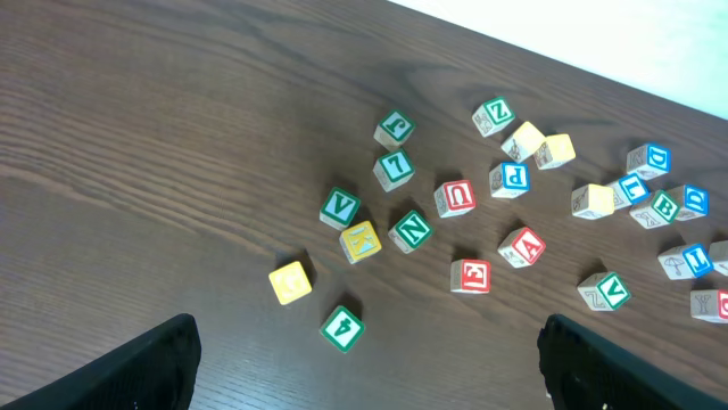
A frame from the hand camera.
The real width of the cropped cube @ (x=521, y=248) is roughly 4.0 cm.
The depth of the cropped cube @ (x=521, y=248) is 37.4 cm.
